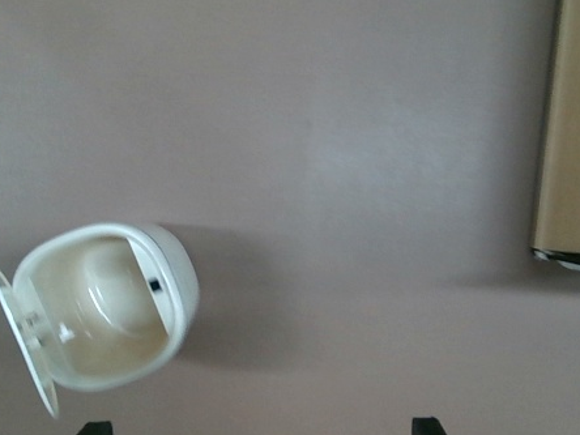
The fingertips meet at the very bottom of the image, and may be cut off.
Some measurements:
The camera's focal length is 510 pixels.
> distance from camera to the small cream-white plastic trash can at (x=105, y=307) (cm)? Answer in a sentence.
It's 49.7 centimetres away.
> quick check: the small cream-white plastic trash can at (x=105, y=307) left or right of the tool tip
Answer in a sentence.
I'm going with left.
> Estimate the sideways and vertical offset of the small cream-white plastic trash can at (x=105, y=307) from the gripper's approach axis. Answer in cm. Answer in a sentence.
Move 18.5 centimetres to the left and 5.6 centimetres down.
